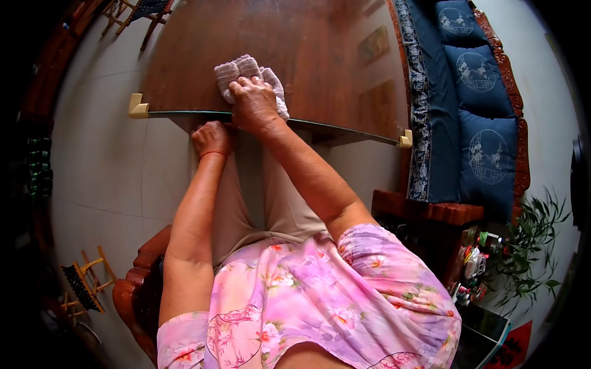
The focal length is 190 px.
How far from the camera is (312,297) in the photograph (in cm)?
21.1

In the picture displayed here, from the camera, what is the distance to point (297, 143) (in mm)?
311

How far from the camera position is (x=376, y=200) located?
108.7cm

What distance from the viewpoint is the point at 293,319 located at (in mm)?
189

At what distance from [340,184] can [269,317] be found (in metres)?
0.228

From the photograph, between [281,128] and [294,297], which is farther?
[281,128]

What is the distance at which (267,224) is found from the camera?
0.494m

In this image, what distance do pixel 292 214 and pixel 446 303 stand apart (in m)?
0.367

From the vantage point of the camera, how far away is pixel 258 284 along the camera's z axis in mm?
230

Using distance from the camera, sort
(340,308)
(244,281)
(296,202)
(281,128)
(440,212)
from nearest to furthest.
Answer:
(340,308)
(244,281)
(281,128)
(296,202)
(440,212)

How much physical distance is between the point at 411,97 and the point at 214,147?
946 millimetres

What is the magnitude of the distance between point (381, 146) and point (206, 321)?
46.07 inches

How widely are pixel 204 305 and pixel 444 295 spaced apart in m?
0.289

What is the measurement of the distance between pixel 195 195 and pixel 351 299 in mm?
274

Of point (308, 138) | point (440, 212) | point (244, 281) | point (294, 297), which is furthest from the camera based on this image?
point (308, 138)

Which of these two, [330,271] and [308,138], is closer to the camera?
[330,271]

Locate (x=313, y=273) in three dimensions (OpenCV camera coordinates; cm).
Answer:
(2.1, 12.8, 24.3)

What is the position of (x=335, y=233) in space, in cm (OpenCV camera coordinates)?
(6.2, 8.5, 30.4)

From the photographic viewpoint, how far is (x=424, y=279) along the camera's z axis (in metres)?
0.164

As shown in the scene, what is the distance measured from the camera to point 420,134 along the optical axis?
2.473 feet

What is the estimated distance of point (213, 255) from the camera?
36.4 cm

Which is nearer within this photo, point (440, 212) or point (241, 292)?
point (241, 292)

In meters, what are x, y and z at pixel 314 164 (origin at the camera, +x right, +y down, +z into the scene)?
(0.026, -0.030, 0.310)
